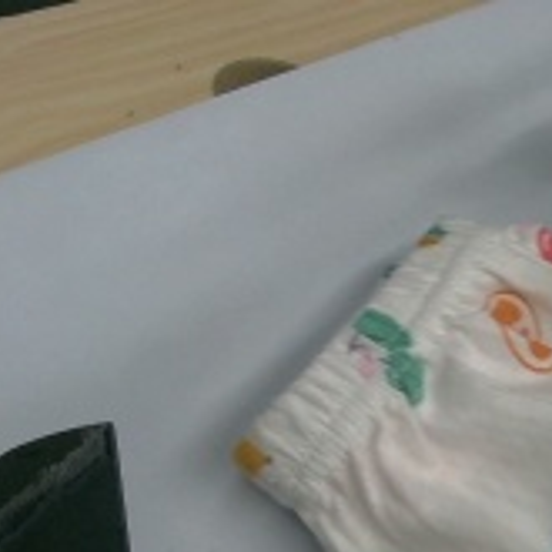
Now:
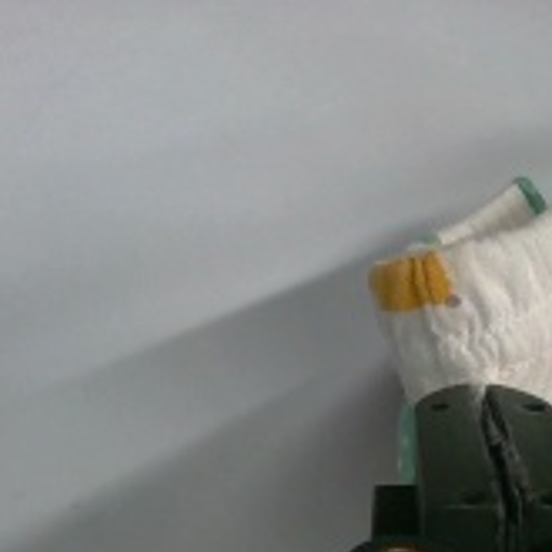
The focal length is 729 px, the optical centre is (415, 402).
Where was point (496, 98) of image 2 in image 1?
[520, 107]
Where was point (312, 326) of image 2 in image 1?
hidden
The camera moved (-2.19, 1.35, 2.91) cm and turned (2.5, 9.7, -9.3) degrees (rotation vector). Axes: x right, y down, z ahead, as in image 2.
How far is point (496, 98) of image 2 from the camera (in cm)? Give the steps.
In image 1: (520, 107)
Lens distortion: small
Corrected for the turn = (520, 107) rotated by (-2.5, -9.7, 9.3) degrees = (438, 158)
Disparity in y = 158 − 98 = 60 px
Pixels from centre = 158 − 402 = -244 px
Depth = (focal length × move down − pixels from centre × move ahead) / disparity = (729 × 1.35 − (-244) × 2.91) / 60 = (984.15 − (-710.04)) / 60 = 1694.19 / 60 = 28.2 cm
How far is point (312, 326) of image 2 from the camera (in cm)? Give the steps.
In image 1: hidden, so can't triangulate
Estimated depth ≈ 17.3 cm
